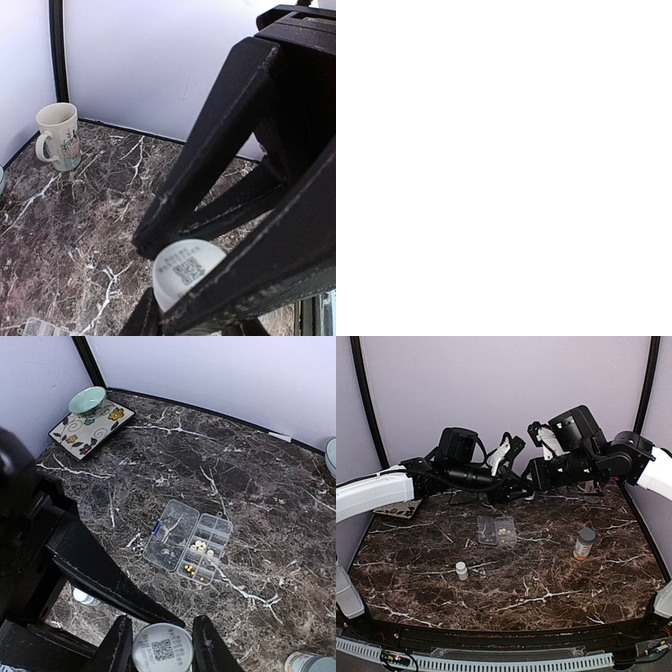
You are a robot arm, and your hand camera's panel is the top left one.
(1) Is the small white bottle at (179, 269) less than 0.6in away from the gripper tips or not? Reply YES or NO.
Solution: NO.
